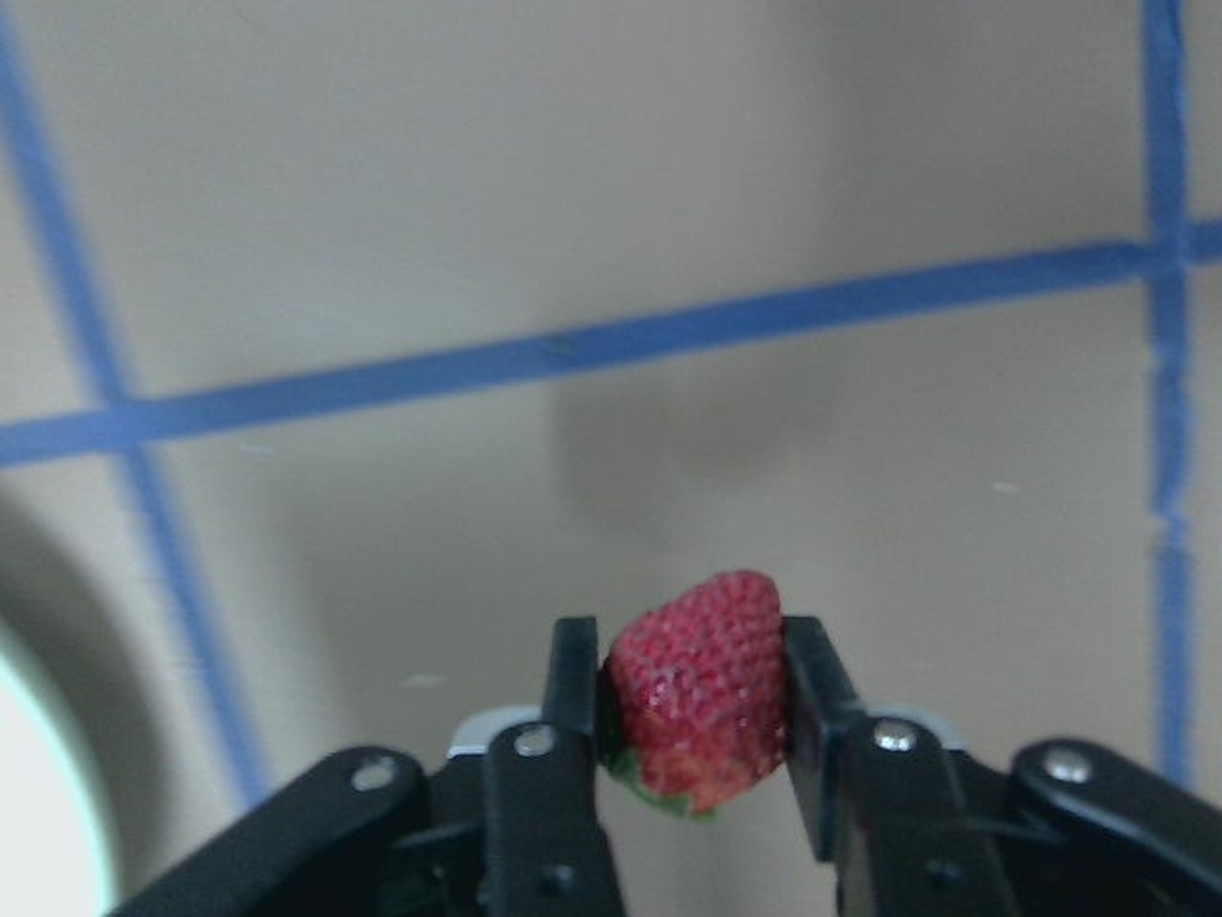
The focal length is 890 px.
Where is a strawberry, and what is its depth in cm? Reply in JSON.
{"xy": [694, 673], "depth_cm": 13.6}
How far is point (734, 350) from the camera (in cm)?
18.7
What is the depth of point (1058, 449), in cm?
19.7
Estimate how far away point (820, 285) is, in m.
0.184
